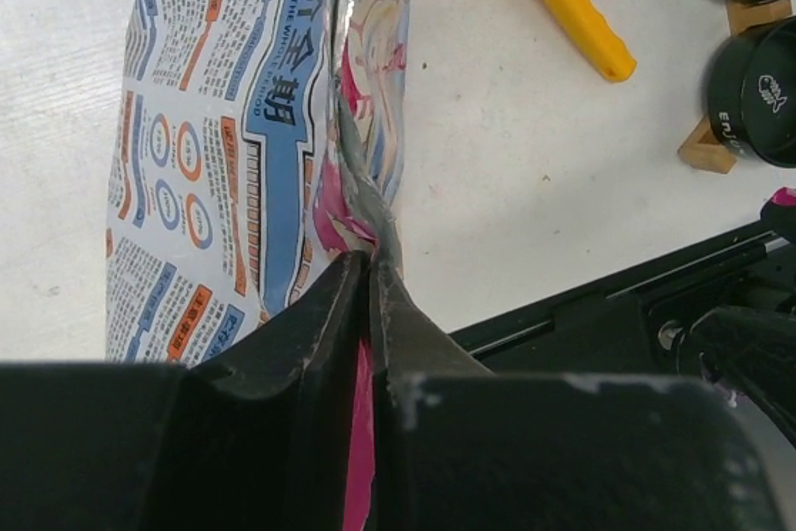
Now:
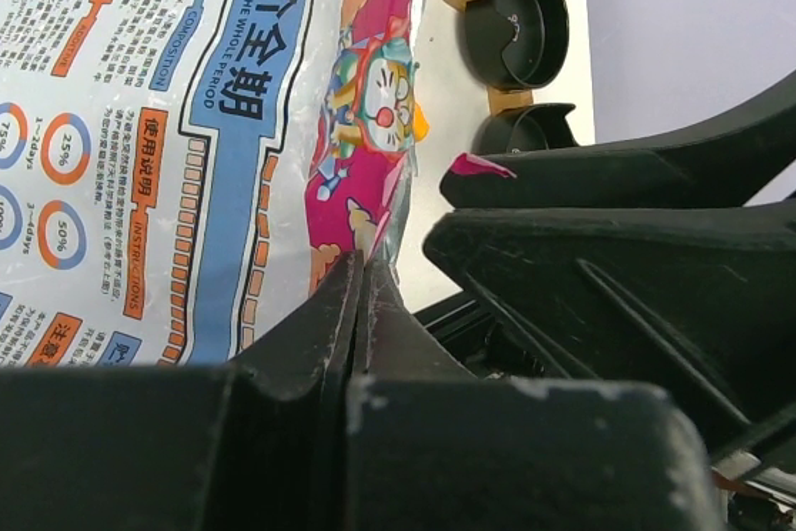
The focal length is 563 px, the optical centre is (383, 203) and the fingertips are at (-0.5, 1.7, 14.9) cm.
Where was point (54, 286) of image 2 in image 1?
[199, 262]
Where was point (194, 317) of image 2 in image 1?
[266, 307]
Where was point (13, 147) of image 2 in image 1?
[164, 150]
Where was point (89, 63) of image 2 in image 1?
[197, 77]
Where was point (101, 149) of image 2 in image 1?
[206, 152]
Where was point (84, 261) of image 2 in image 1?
[213, 244]
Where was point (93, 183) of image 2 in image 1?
[207, 180]
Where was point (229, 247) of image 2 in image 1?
[285, 243]
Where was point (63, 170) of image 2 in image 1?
[189, 169]
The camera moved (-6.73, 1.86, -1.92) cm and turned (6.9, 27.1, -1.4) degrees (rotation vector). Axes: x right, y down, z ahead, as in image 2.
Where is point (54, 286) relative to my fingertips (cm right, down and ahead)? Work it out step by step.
In image 1: (199, 262)
Lens distortion: small
Without the rotation = (199, 262) rotated by (-6.9, -27.1, 1.4) degrees = (-199, 357)
Shift in x = -199 - 54 = -253 px
Pixels from centre = -199 - 383 = -582 px
Depth = (focal length · move right - pixels from centre · move ahead) / shift = (563 · (-6.73) - (-582) · (-1.92)) / (-253) = (-3788.99 - 1117.44) / (-253) = -4906.43 / (-253) = 19.4 cm
Right of the camera ≈ -11.5 cm
Down from the camera ≈ 2.9 cm
From the fingertips = (right, down, depth) - fingertips = (-11.5, 2.9, 19.4) - (-0.5, 1.7, 14.9) = (-11.0, 1.2, 4.5) cm
Between the fingers? no
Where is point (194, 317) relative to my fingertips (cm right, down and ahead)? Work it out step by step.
In image 1: (266, 307)
Lens distortion: small
Without the rotation = (266, 307) rotated by (-6.9, -27.1, 1.4) degrees = (-87, 411)
Shift in x = -87 - 194 = -281 px
Pixels from centre = -87 - 383 = -470 px
Depth = (focal length · move right - pixels from centre · move ahead) / shift = (563 · (-6.73) - (-470) · (-1.92)) / (-281) = (-3788.99 - 902.4) / (-281) = -4691.39 / (-281) = 16.7 cm
Right of the camera = (x - centre x) · depth / focal length = (194 - 383) · 16.7 / 563 = -5.6 cm
Down from the camera = (y - centre y) · depth / focal length = (317 - 203) · 16.7 / 563 = 3.4 cm
From the fingertips = (right, down, depth) - fingertips = (-5.6, 3.4, 16.7) - (-0.5, 1.7, 14.9) = (-5.1, 1.7, 1.8) cm
Between the fingers? no
